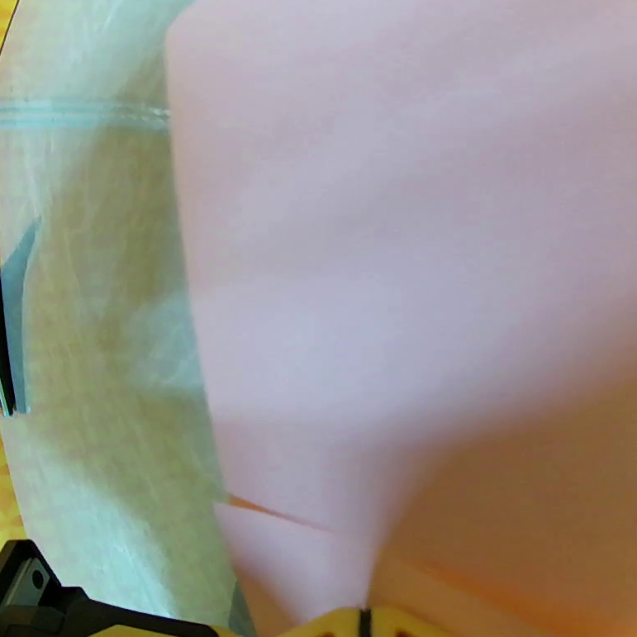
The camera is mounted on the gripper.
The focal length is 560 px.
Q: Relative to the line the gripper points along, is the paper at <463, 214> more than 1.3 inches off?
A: yep
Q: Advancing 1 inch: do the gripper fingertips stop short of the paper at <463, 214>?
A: nope
